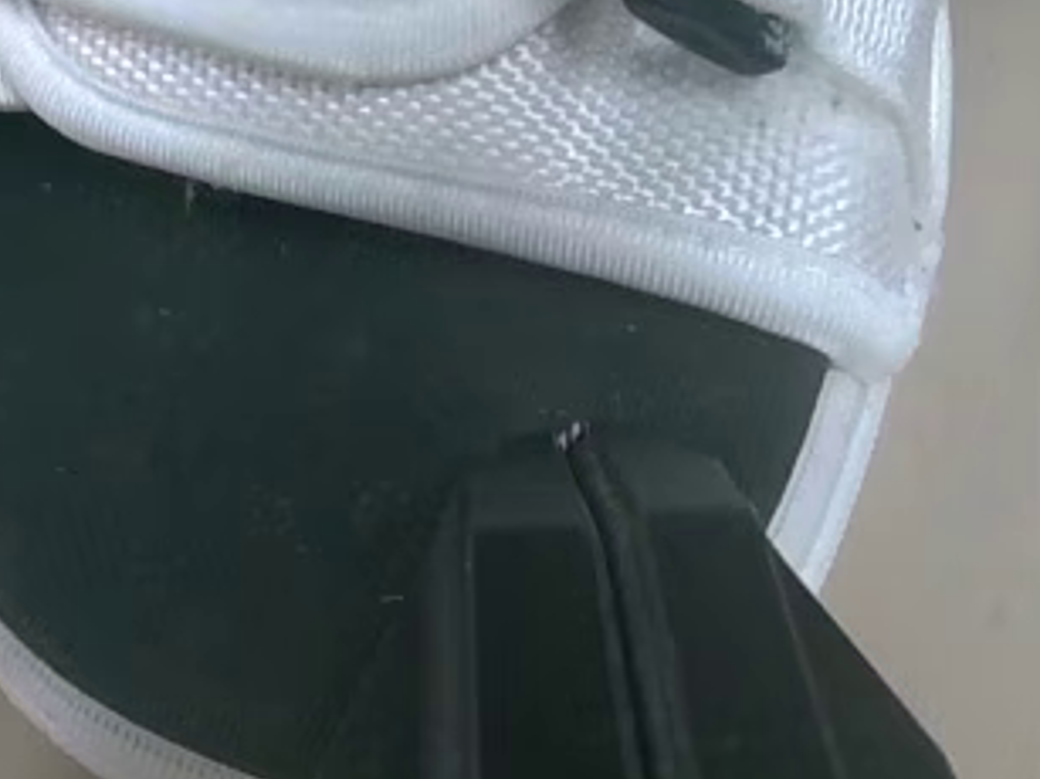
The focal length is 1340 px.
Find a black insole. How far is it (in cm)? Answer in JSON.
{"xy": [191, 408], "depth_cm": 9.7}
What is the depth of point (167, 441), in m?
0.097
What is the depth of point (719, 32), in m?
0.088
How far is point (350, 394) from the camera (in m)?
0.096
